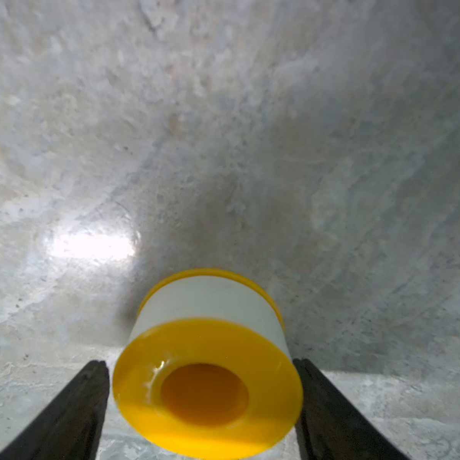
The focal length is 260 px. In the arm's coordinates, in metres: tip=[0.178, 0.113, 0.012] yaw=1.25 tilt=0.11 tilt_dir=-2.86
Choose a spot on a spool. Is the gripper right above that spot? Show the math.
Spool: pixel (222, 336)
Spot straight below the gripper: (194, 375)
Error right in the image ≈ 0.009 m
Error up in the image ≈ 0.031 m
Image right, in the arm's axes = (cos(yaw), sin(yaw)) = (cos(1.25), sin(1.25)) = (0.315, 0.949)
Image up, in the arm's axes = (-sin(yaw), cos(yaw)) = (-0.949, 0.315)
Move = error right · image right + error up · image up = 0.009 · (0.315, 0.949) + 0.031 · (-0.949, 0.315) = (-0.027, 0.018) m
Goal = tip + move = (0.178, 0.113) + (-0.027, 0.018) = (0.151, 0.131) m
Length of the move = √((-0.027)² + 0.018²) = 0.032 m
Lined up (within 0.02 m)? 0.032 ≥ 0.02, so no
